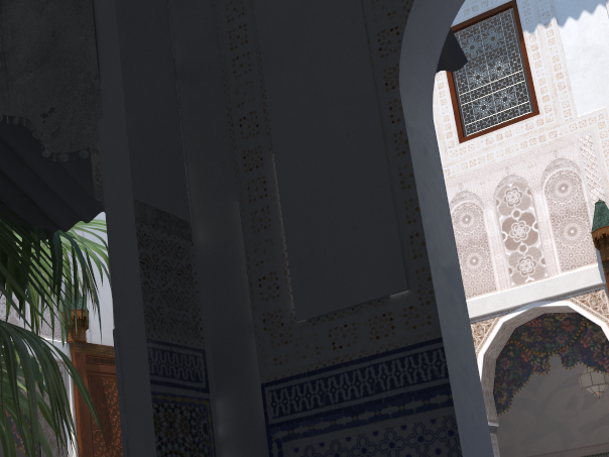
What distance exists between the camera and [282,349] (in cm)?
181

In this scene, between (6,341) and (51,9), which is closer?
(51,9)

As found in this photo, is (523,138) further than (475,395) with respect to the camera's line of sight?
Yes

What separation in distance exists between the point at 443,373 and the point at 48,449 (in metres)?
3.09

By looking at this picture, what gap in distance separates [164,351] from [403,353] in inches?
19.4

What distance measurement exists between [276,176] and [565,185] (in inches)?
193

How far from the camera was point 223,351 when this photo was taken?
6.24 ft

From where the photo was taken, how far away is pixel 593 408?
8.10 meters

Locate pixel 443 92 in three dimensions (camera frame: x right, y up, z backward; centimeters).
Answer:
(109, 106, -714)

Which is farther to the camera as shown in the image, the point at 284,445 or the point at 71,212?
the point at 71,212

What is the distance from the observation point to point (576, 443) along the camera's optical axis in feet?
26.6

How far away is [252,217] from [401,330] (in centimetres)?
45

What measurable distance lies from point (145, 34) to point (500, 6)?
5.45 metres

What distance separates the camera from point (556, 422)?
8.25 meters

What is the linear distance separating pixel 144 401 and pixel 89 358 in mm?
4853

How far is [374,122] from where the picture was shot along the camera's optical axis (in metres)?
1.81

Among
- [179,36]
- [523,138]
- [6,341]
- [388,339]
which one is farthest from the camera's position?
[523,138]

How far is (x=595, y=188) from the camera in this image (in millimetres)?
6280

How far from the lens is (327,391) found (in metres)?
1.72

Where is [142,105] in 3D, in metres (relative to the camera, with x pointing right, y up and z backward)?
(-0.35, 0.26, -2.00)

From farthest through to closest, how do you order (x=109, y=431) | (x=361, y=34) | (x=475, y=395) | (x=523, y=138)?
(x=523, y=138) > (x=109, y=431) > (x=361, y=34) > (x=475, y=395)

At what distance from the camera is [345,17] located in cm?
191

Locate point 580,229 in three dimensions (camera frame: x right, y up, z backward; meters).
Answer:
(1.95, -0.01, -6.26)
